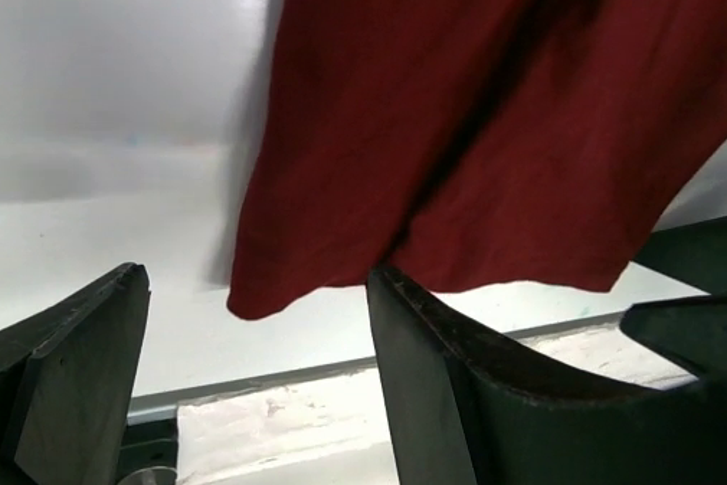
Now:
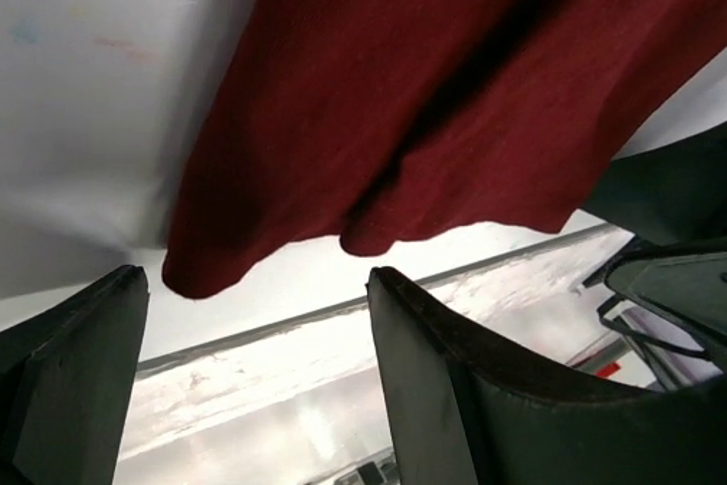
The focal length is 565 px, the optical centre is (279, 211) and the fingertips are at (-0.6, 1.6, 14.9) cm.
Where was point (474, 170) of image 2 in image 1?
[482, 232]
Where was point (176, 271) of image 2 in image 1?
[237, 302]
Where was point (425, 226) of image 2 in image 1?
[453, 279]
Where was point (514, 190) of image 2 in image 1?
[539, 252]
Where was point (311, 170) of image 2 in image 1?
[332, 231]
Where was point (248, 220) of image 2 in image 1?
[279, 261]
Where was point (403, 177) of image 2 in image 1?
[413, 236]
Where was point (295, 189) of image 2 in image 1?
[321, 245]
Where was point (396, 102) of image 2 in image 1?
[393, 181]
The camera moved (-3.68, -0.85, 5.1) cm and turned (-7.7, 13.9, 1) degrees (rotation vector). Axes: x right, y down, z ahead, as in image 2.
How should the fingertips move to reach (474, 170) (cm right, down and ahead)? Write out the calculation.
Match in image 1: (482, 232)
Lens distortion: small
Corrected for the turn = (482, 232) rotated by (7.7, -13.9, -1) degrees = (337, 154)
Shift in x = 337 - 474 = -137 px
Pixels from centre = 337 - 279 = 58 px
Depth = (focal length · move right - pixels from centre · move ahead) / shift = (565 · (-3.68) - 58 · 5.1) / (-137) = (-2079.2 - 295.8) / (-137) = -2375 / (-137) = 17.3 cm
Right of the camera = (x - centre x) · depth / focal length = (474 - 279) · 17.3 / 565 = 6.0 cm
Down from the camera = (y - centre y) · depth / focal length = (170 - 211) · 17.3 / 565 = -1.3 cm
Offset = (right, down, depth) - fingertips = (6.0, -1.3, 17.3) - (-0.6, 1.6, 14.9) = (6.6, -2.9, 2.4) cm
Would closing now pinch that exact spot? no
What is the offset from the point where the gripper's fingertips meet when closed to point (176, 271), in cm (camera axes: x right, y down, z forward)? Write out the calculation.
Match in image 1: (237, 302)
Lens distortion: small
Corrected for the turn = (237, 302) rotated by (7.7, -13.9, -1) degrees = (96, 229)
Shift in x = 96 - 176 = -80 px
Pixels from centre = 96 - 279 = -183 px
Depth = (focal length · move right - pixels from centre · move ahead) / shift = (565 · (-3.68) - (-183) · 5.1) / (-80) = (-2079.2 - (-933.3)) / (-80) = -1145.9 / (-80) = 14.3 cm
Right of the camera = (x - centre x) · depth / focal length = (176 - 279) · 14.3 / 565 = -2.6 cm
Down from the camera = (y - centre y) · depth / focal length = (271 - 211) · 14.3 / 565 = 1.5 cm
Offset = (right, down, depth) - fingertips = (-2.6, 1.5, 14.3) - (-0.6, 1.6, 14.9) = (-2.0, -0.1, -0.6) cm
Would closing now pinch that exact spot? maybe
